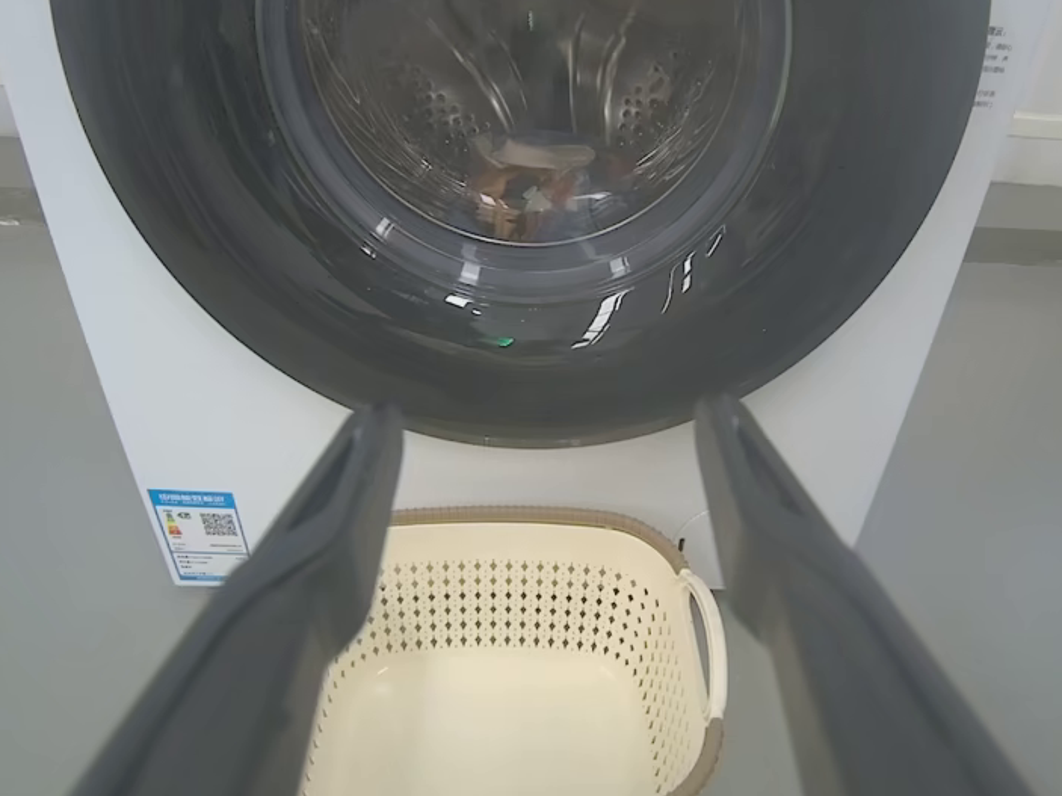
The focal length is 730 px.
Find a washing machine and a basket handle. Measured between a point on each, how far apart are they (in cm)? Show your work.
Washing machine: pixel (666, 213), depth ~ 46.5 cm
Basket handle: pixel (686, 576), depth ~ 49.0 cm
Gap in the image plane ~ 24.1 cm
Depth gap = 49.0 - 46.5 = 2.5 cm
Total distance = sqrt(gap in the image plane**2 + depth gap**2) = sqrt(24.1**2 + 2.5**2) = 24.2 cm
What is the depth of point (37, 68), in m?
0.38
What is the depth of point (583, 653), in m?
0.58
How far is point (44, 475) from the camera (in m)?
0.70
